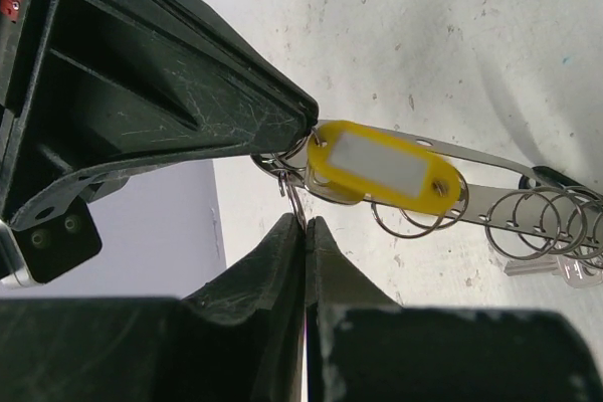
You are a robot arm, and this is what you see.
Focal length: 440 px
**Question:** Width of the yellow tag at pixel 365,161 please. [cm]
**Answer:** That'd be about 1.8 centimetres.

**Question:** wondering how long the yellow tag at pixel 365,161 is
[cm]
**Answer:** 4.6 centimetres, roughly.

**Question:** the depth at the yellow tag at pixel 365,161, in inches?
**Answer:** Around 4.9 inches.

